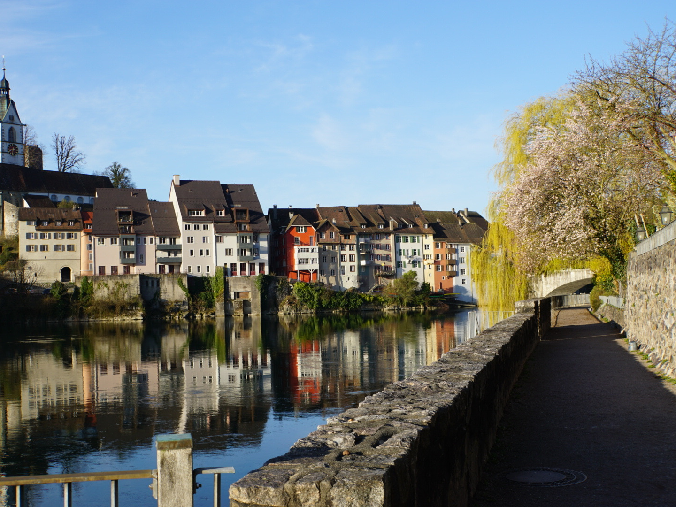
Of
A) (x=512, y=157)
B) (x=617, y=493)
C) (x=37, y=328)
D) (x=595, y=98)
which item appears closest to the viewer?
(x=617, y=493)

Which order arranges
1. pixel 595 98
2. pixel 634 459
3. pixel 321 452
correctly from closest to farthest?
pixel 321 452 → pixel 634 459 → pixel 595 98

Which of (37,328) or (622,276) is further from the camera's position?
(37,328)

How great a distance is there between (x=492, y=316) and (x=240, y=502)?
5391cm

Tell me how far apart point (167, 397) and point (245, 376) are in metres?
5.05

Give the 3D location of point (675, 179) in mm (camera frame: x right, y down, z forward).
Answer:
(11741, -2586, 24473)

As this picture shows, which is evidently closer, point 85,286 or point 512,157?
point 512,157

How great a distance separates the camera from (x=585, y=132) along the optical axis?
2674 centimetres

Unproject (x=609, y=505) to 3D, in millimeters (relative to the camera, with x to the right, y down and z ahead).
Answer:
(2405, 2236, 6229)

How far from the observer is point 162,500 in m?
4.47

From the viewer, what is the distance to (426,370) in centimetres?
832

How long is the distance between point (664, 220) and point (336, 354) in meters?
19.5

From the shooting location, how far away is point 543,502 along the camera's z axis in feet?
20.9

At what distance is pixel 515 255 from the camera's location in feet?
112

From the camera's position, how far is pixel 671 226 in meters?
14.2

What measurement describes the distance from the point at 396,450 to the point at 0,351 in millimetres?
45306

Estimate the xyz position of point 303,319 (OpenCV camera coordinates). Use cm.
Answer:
(-352, 682, 7227)

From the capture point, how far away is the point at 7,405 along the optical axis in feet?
75.2

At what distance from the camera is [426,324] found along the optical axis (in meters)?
55.8

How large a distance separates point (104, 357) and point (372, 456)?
35785mm

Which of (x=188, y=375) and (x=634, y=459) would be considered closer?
(x=634, y=459)

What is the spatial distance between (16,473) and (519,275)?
29.2 metres

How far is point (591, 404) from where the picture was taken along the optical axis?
11363 mm
